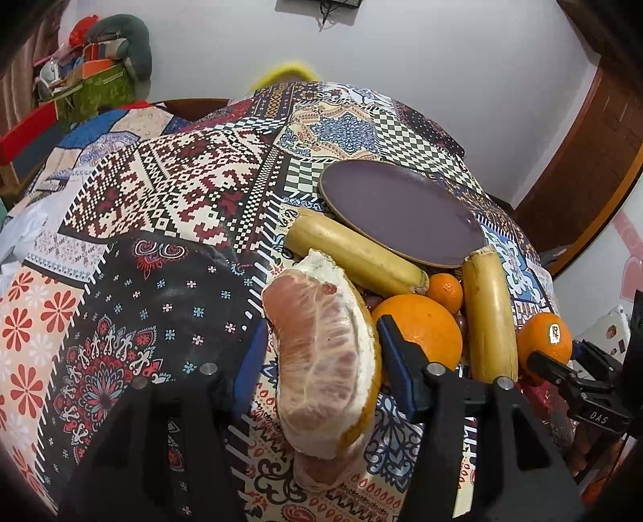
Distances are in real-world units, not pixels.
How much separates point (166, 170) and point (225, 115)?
1.019 feet

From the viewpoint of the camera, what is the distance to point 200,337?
11.7cm

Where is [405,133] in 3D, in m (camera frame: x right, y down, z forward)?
(0.171, -0.257, 0.440)

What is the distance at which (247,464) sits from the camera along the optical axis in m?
0.081

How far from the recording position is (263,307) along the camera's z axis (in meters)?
0.146

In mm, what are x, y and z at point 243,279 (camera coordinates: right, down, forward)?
(-52, 13, 157)

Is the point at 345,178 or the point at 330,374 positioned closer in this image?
the point at 330,374

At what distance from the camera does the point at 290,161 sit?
289 mm

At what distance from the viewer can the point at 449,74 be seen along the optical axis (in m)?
1.020

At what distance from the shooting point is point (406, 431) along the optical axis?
0.110 m

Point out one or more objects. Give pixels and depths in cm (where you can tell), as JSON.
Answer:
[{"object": "pomelo wedge", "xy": [321, 341], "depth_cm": 10.5}, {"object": "brown wooden door", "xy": [579, 157]}]

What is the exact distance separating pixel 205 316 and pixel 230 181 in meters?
0.127

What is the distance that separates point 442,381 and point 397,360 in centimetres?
2.0

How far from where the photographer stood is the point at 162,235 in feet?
0.500

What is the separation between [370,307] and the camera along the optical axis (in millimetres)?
166

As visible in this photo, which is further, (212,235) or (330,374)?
(212,235)

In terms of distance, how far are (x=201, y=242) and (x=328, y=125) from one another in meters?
0.349

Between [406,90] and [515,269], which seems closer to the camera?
[515,269]
